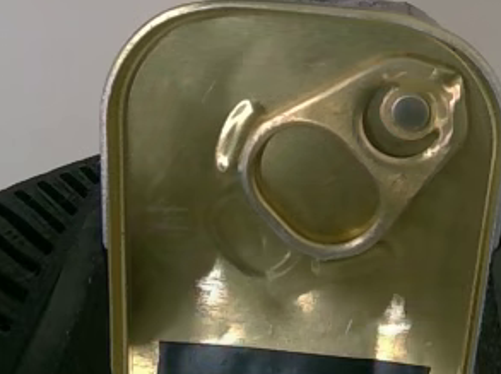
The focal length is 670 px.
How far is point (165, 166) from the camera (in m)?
0.09
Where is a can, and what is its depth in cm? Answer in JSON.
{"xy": [308, 146], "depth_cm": 9.1}
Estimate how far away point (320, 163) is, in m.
0.09
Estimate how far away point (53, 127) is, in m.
0.22
